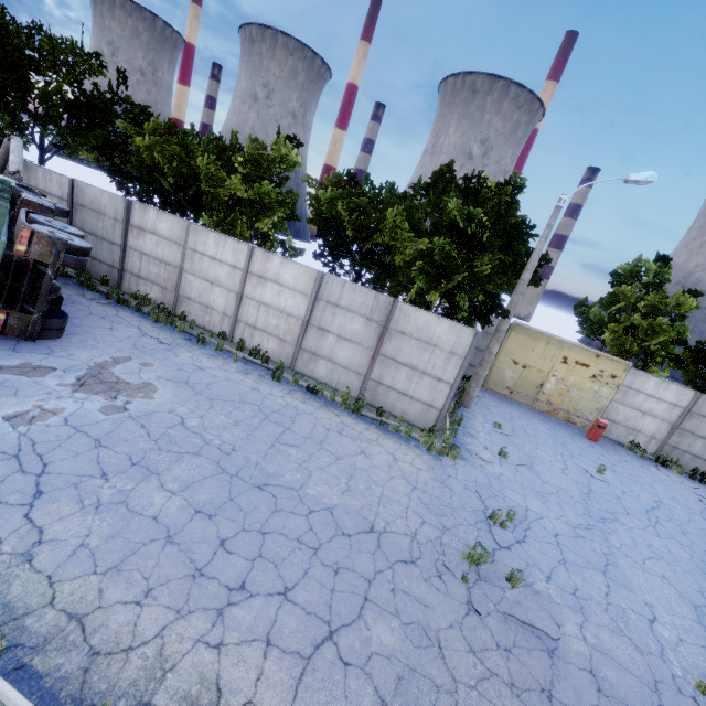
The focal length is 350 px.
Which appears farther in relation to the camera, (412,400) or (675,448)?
(675,448)

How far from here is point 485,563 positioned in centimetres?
699

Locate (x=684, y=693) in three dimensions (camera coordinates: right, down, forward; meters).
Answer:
(5.49, 5.63, 5.84)

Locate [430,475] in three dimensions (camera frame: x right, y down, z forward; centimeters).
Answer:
(208, 329, 945)

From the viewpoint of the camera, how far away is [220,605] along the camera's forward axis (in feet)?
15.7

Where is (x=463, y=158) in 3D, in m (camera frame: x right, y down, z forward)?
(23.95, -42.06, 76.25)

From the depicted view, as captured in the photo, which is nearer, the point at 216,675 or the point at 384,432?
the point at 216,675

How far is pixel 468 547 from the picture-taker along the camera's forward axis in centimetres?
738

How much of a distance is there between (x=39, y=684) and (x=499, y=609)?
6.41m

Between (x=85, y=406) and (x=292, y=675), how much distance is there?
6599mm

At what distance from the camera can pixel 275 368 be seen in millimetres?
11555

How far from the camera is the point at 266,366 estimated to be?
1238 cm

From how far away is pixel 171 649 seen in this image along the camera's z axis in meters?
4.17

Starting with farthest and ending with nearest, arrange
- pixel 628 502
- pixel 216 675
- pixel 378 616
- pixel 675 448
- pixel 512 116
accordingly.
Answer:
1. pixel 512 116
2. pixel 675 448
3. pixel 628 502
4. pixel 378 616
5. pixel 216 675

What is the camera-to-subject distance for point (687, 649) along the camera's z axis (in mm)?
6754

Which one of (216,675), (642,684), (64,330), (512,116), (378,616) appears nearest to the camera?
(216,675)

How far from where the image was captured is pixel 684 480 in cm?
1587

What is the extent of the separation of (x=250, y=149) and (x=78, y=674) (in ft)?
47.6

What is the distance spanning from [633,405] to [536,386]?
4.38m

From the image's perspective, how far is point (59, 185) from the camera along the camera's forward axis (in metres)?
14.5

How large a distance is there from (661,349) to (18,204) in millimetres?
33355

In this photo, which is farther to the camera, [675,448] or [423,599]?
[675,448]

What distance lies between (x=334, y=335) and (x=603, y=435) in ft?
50.3
